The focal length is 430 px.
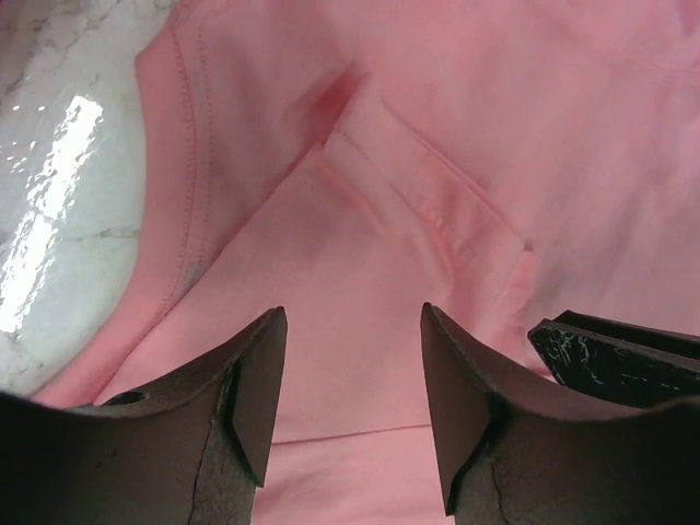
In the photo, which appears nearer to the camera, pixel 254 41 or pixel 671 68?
pixel 254 41

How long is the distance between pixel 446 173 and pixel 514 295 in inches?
3.20

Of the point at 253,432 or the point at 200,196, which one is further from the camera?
the point at 200,196

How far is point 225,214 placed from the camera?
158 millimetres

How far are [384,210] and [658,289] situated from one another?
20.9cm

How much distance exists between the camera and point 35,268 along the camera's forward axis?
0.463ft

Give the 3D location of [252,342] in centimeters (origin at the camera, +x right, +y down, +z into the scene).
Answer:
(-2.6, 2.0, 10.8)

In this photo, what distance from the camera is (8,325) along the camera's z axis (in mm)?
143

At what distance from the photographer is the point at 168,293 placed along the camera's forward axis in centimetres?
15.9

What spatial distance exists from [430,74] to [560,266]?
0.13m

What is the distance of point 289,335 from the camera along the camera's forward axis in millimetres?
183

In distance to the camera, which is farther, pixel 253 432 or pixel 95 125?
pixel 95 125

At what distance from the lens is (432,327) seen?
0.13 m

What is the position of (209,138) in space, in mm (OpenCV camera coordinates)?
(-51, -44, 148)

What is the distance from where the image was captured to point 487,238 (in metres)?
0.21

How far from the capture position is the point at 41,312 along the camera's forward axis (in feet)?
0.48

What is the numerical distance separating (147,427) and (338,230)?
0.430 ft

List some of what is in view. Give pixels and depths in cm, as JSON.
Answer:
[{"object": "pink cloth", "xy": [492, 120], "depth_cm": 19.0}]
